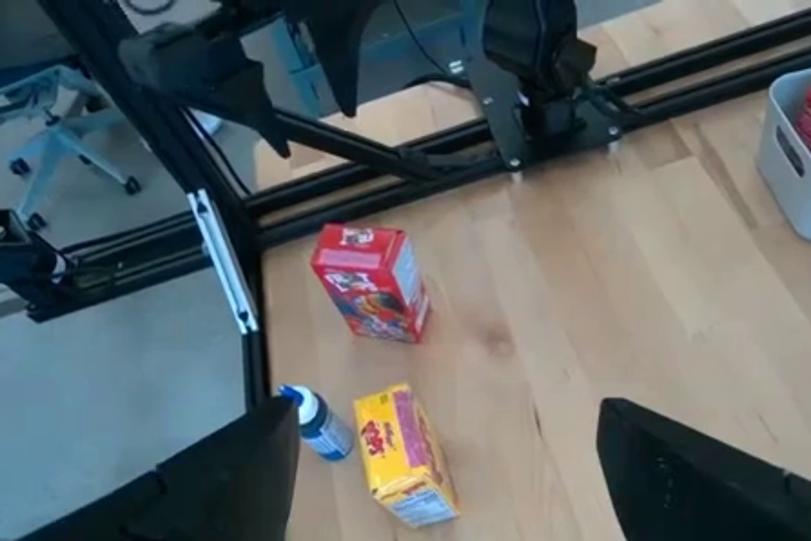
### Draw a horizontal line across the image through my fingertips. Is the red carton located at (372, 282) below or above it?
Above.

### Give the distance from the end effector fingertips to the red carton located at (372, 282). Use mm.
Around 382 mm.

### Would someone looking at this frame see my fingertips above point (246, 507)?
Yes.

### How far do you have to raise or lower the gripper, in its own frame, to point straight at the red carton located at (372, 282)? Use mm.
84 mm down.

